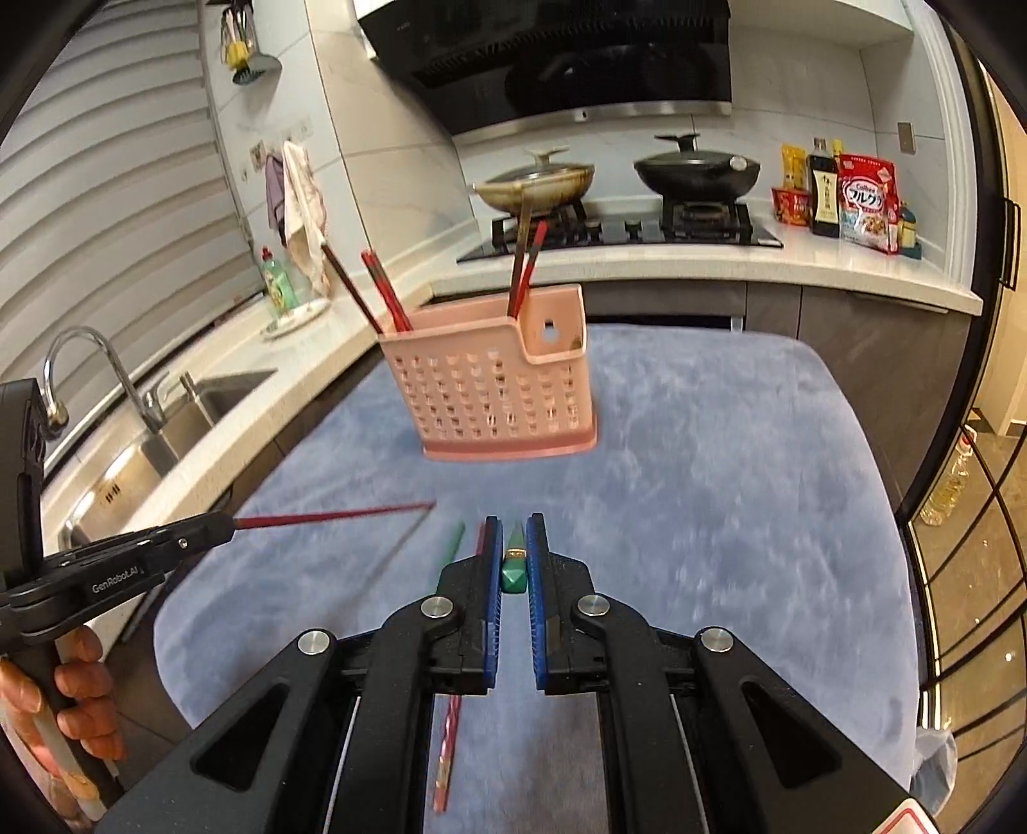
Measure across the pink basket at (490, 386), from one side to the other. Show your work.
Actual span ≈ 16.1 cm
Edge pixels: (478, 298), (497, 459)
Span in pixels = √((497 - 478)² + (459 - 298)²) = 162 px
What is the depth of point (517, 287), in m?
0.325
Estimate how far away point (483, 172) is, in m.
1.158
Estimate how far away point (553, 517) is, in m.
0.328
